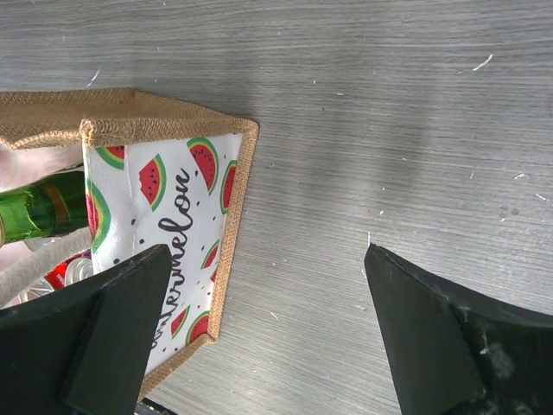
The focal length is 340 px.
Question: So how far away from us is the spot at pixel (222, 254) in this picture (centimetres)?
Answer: 30.9 cm

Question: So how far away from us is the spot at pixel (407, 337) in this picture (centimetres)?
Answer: 10.6 cm

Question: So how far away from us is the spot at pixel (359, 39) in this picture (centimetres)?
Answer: 23.0 cm

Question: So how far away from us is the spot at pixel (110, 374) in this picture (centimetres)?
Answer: 9.5 cm

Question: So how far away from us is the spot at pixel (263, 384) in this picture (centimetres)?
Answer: 33.5 cm

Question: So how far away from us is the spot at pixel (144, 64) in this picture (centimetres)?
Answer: 31.1 cm

